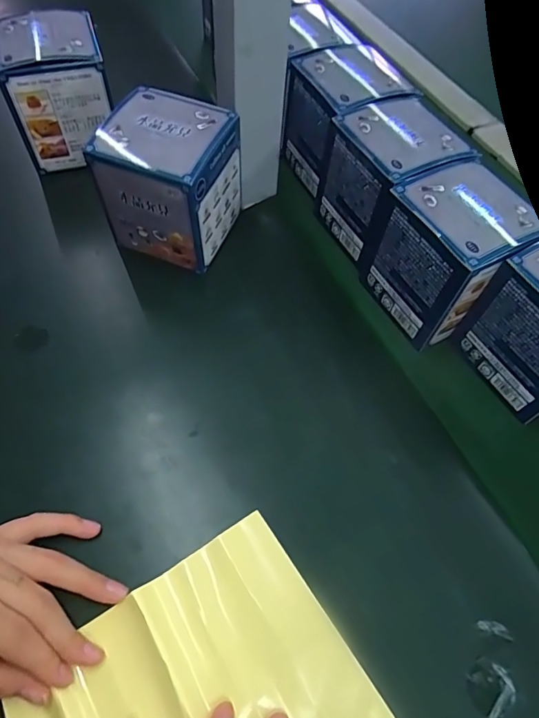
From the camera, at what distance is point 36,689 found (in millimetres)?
222

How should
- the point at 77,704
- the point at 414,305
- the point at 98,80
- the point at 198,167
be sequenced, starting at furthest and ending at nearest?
1. the point at 98,80
2. the point at 414,305
3. the point at 198,167
4. the point at 77,704

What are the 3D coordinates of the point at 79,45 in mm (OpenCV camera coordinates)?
(-151, -250, 368)

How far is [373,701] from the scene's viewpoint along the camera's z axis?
23.2 centimetres

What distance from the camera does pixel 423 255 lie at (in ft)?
1.002

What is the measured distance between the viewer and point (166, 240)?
354 millimetres

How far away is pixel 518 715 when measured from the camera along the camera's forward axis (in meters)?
0.235

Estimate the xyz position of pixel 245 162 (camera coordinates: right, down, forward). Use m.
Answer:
(-0.020, -0.161, 0.378)

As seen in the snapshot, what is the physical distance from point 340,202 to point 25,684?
1.213 ft

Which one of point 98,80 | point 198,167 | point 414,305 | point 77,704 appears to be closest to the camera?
point 77,704

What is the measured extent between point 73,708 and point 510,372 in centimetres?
32.0

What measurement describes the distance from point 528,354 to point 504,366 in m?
0.024

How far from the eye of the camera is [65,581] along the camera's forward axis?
24.1 centimetres

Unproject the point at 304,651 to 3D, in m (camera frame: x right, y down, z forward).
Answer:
(0.019, 0.157, 0.248)

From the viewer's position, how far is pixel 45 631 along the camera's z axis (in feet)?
0.725

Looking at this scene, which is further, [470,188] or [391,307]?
[391,307]

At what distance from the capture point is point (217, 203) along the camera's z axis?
34.7 cm

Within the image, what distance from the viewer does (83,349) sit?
37.2 cm

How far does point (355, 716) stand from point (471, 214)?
29.0cm

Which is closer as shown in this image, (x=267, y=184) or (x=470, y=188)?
(x=470, y=188)

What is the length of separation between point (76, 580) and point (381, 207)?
0.301 metres

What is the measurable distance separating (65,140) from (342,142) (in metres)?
0.242
